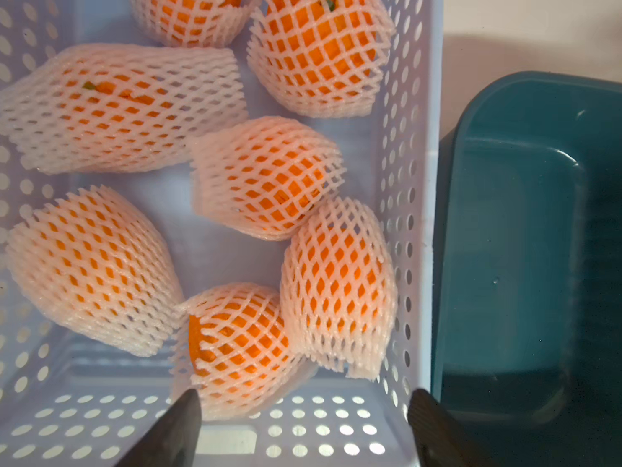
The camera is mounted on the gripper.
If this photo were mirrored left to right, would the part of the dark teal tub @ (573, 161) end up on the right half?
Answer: no
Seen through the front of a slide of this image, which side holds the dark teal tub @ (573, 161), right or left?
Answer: right
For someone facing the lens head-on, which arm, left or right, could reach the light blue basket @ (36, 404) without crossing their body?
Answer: right
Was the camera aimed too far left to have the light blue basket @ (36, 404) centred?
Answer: no
